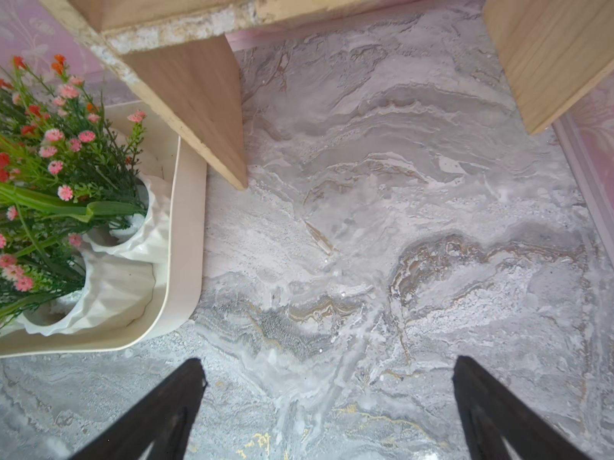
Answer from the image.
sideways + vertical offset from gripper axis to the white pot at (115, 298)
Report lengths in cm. Move 22.2 cm to the left and 9.7 cm down.
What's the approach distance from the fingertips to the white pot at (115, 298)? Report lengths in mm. About 147 mm.
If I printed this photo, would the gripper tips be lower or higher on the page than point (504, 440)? In the photo, the gripper tips appear higher than point (504, 440).
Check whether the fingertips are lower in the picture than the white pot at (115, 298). Yes.
